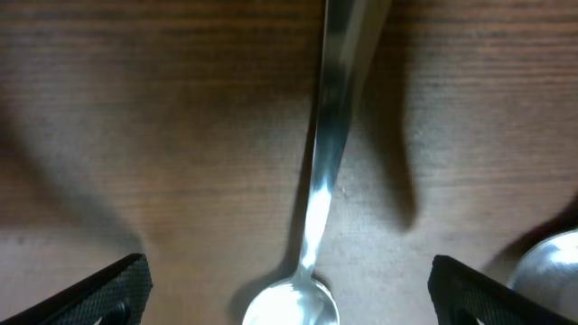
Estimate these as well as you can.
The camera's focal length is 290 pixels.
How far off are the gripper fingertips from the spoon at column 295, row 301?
~2.4 centimeters
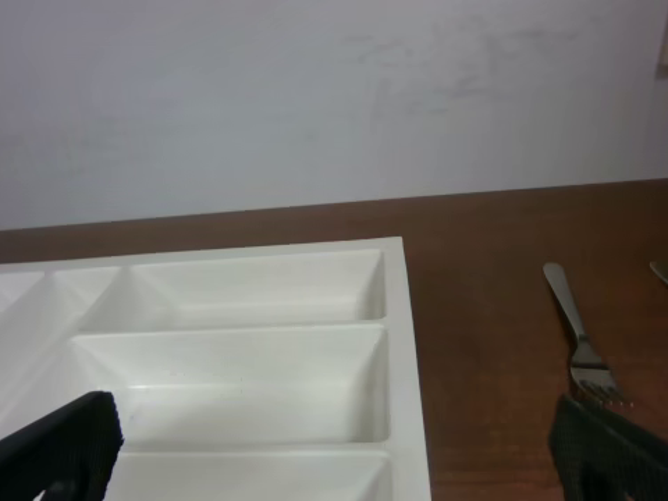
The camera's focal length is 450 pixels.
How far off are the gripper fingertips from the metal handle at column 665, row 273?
~42.9 centimeters
